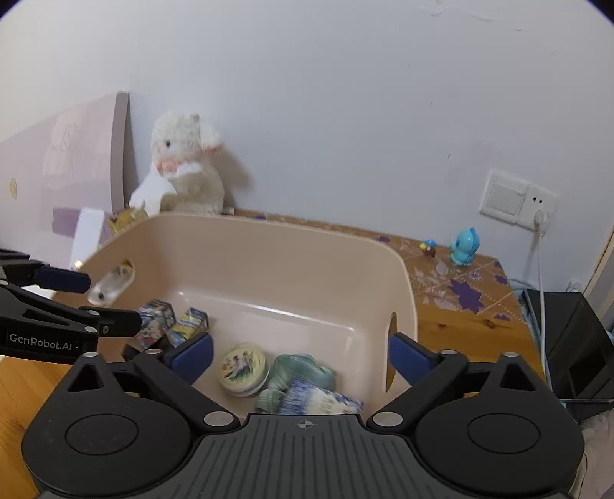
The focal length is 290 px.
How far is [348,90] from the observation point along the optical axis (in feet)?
1.36

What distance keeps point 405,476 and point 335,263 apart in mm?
263

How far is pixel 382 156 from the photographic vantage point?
469 millimetres

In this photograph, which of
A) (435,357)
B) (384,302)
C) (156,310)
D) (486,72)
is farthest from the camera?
(486,72)

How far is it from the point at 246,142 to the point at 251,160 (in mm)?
39

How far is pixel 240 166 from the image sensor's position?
543mm

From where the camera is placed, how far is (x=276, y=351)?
0.30 m

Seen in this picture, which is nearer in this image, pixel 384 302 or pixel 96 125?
pixel 384 302

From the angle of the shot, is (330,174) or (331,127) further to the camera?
(330,174)

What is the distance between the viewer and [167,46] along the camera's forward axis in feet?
1.35

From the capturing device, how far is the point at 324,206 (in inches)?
21.67

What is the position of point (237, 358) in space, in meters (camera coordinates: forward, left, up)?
(0.264, 0.067, -0.087)

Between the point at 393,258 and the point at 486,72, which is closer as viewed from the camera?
the point at 393,258

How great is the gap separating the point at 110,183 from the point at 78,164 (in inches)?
6.15

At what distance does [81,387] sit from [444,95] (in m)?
0.54

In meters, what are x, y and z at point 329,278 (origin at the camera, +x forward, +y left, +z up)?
(0.309, -0.024, -0.010)

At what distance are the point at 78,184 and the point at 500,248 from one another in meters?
1.02

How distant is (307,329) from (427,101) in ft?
1.34

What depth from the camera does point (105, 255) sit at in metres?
0.25

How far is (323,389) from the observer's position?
21.5 centimetres

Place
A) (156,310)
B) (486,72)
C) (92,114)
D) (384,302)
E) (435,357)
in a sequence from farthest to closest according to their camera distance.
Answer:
(92,114)
(486,72)
(384,302)
(156,310)
(435,357)

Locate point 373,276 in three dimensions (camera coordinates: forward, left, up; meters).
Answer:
(0.287, -0.068, -0.008)

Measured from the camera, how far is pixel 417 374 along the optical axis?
105mm
